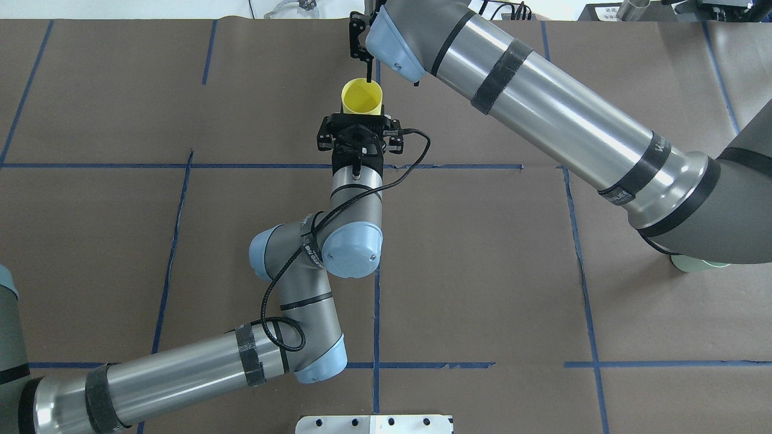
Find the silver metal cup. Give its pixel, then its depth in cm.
(629, 10), 107.7 cm
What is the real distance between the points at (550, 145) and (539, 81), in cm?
6.5
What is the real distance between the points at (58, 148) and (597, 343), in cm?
115.8
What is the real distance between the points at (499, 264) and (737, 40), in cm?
84.9
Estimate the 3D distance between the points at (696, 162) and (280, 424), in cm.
70.3
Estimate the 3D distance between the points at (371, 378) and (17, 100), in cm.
98.8
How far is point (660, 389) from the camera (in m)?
0.75
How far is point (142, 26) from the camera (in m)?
1.03
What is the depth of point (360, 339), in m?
0.77
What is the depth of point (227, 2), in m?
1.20
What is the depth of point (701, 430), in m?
0.73
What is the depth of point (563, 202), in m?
0.87
